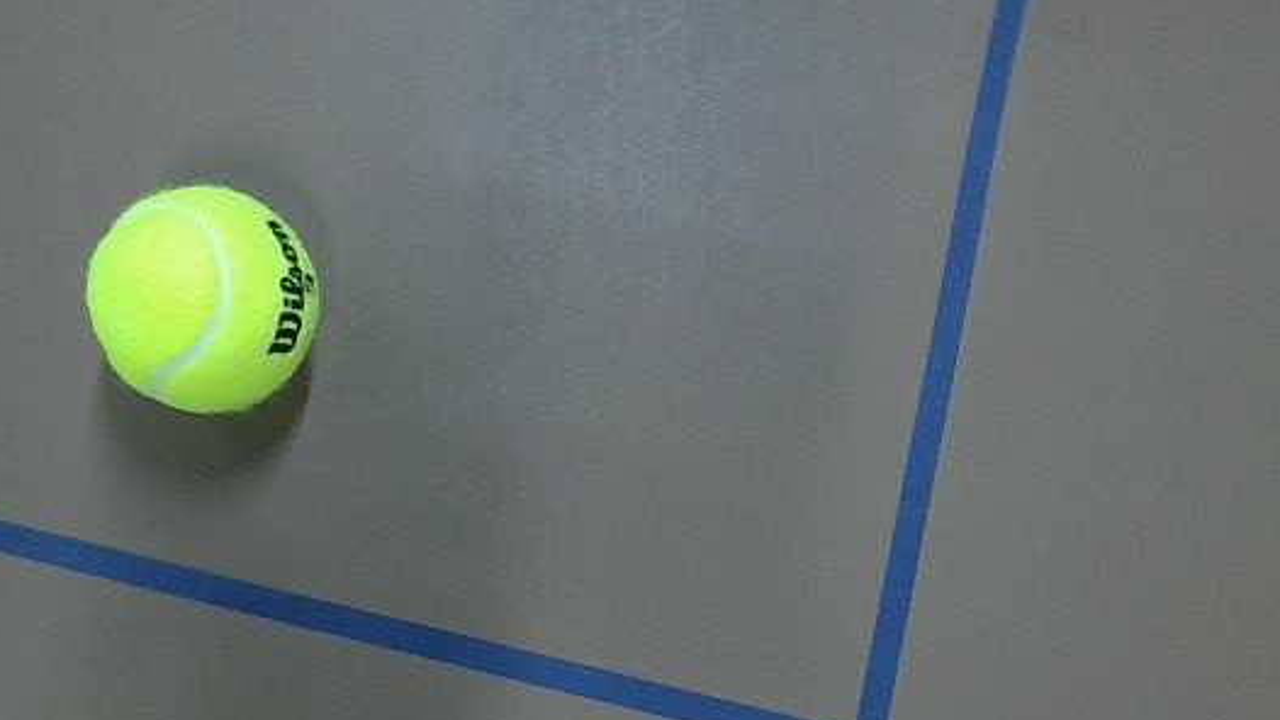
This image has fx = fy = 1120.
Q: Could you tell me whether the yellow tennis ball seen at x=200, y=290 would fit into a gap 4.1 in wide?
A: Yep.
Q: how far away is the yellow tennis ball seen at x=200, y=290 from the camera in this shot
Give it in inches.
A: Roughly 12.5 in from the viewpoint.
